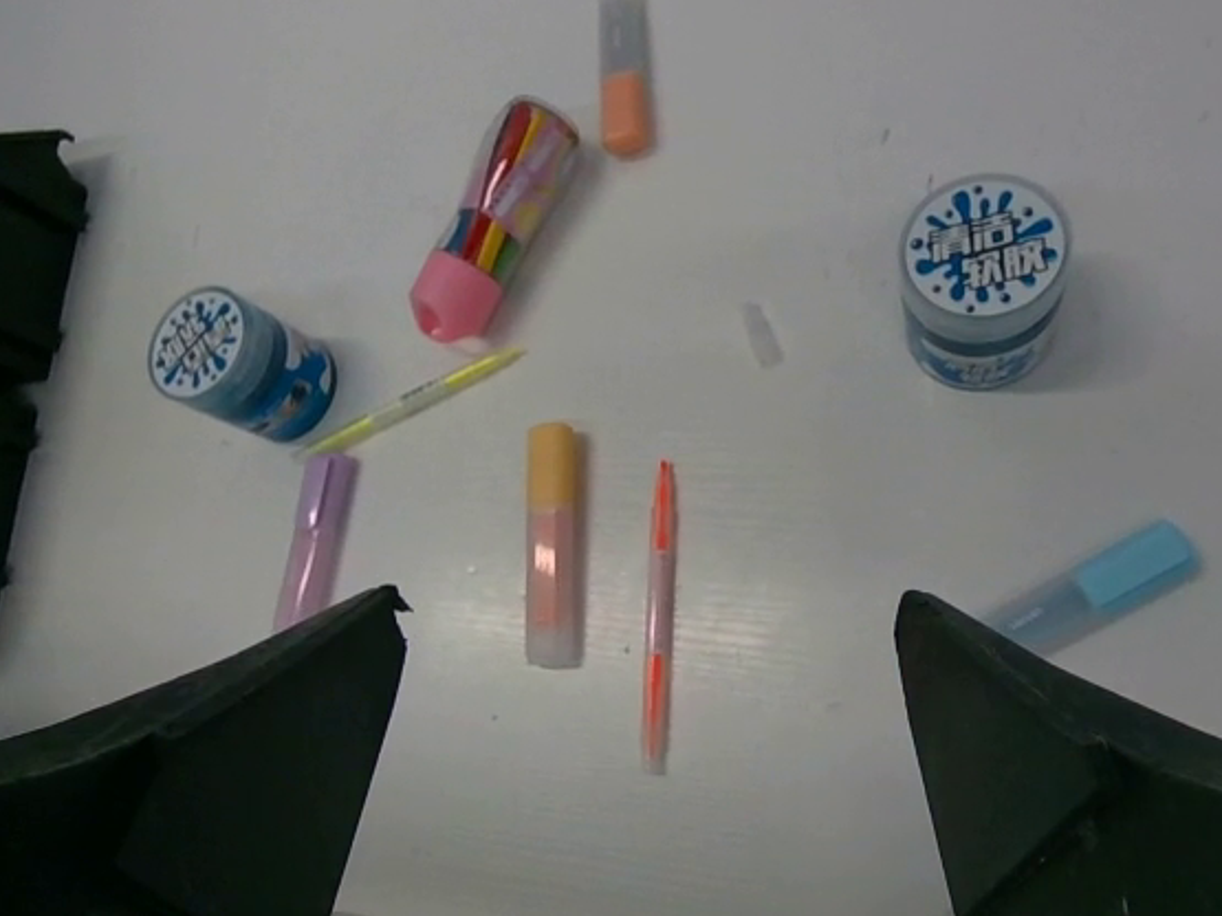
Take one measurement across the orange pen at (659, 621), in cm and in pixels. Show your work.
Physical span: about 14.4 cm
Opposite edges: (653, 771), (666, 461)
Span in the image = sqrt((666 - 653)^2 + (771 - 461)^2) = 310 px
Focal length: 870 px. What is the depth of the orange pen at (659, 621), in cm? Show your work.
Distance from the camera = focal length * physical span / span in the image = 870 * 14.4 / 310 = 40.4 cm
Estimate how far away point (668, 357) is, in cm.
43.5
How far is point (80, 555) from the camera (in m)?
0.52
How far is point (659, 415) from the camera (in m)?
0.43
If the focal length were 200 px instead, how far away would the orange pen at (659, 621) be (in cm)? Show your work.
Distance from the camera = focal length * physical span / span in the image = 200 * 14.4 / 310 = 9.3 cm
